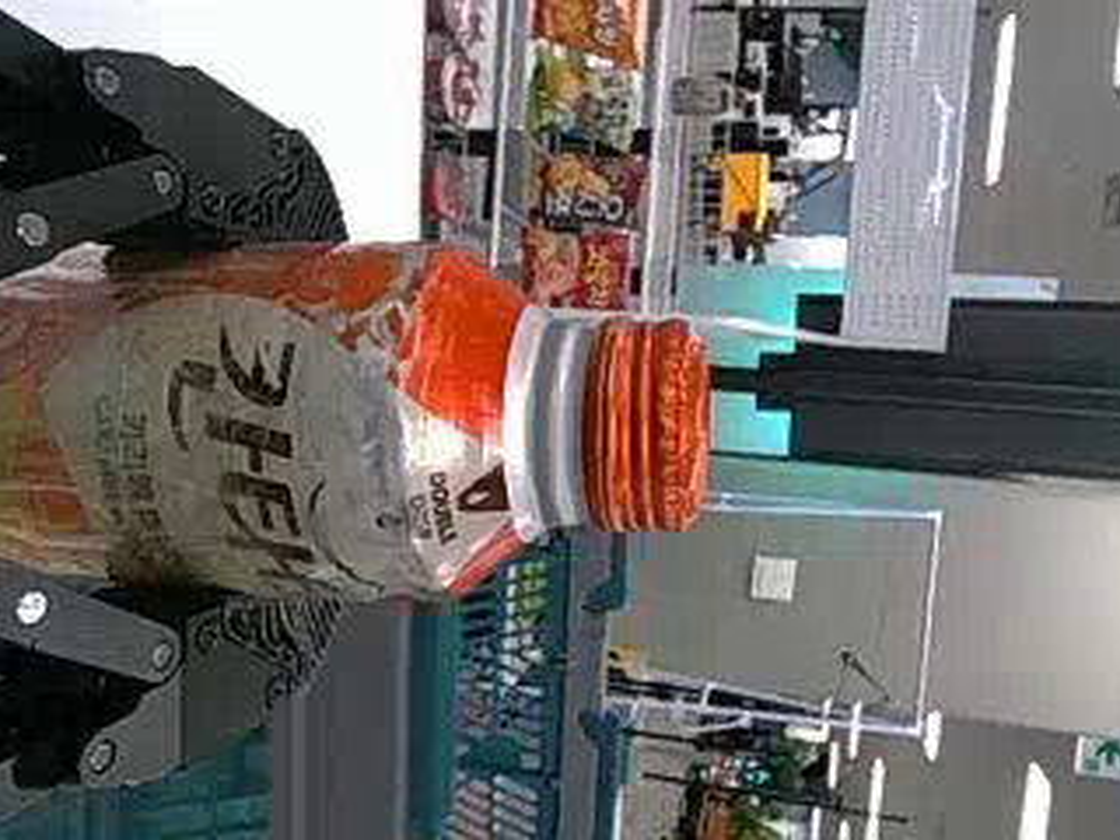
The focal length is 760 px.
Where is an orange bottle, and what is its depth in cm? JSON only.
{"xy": [299, 418], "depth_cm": 12.1}
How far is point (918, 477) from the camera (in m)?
2.164
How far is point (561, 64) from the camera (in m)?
1.458
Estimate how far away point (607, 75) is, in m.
1.496
